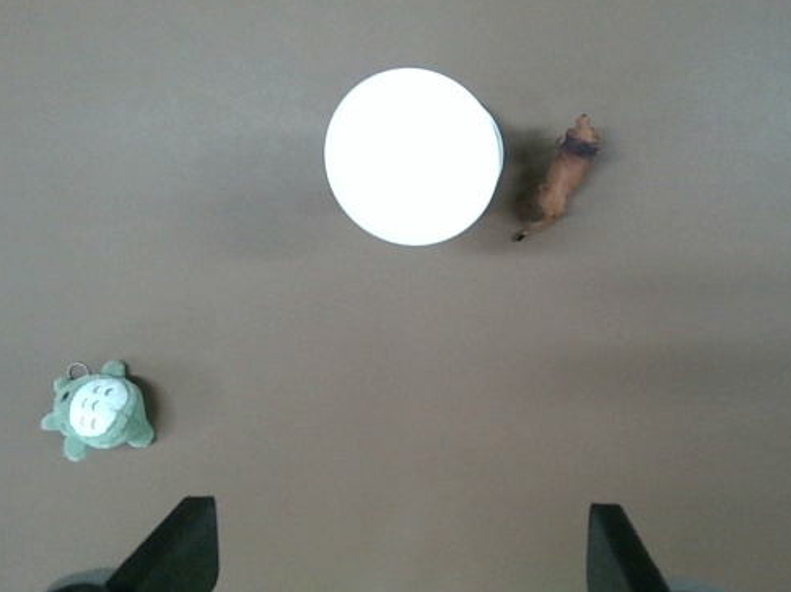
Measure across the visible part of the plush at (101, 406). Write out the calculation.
True size ≈ 11.0 cm
Endpoints: (43, 420), (141, 398)
Size in pixels = √((141 - 43)² + (420 - 398)²) = 100 px
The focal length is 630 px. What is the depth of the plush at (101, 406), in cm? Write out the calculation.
Depth = focal length · true size / size in pixels = 630 · 11.0 / 100 = 69.3 cm
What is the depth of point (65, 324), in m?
0.687
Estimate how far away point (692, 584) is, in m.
0.703
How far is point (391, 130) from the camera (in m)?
0.412
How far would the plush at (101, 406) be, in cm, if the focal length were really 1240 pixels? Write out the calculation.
Depth = focal length · true size / size in pixels = 1240 · 11.0 / 100 = 136.4 cm
